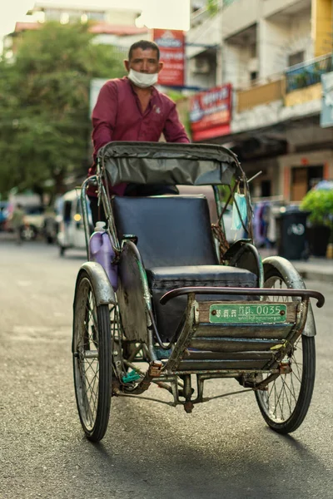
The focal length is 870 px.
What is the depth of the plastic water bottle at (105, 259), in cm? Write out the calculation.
Edge pixels: (95, 229), (115, 291)
Physical size: about 36.1 cm
Apparent size = sqrt((115 - 95)^2 + (291 - 229)^2) = 65 px
Depth = focal length * physical size / apparent size = 870 * 36.1 / 65 = 483.2 cm
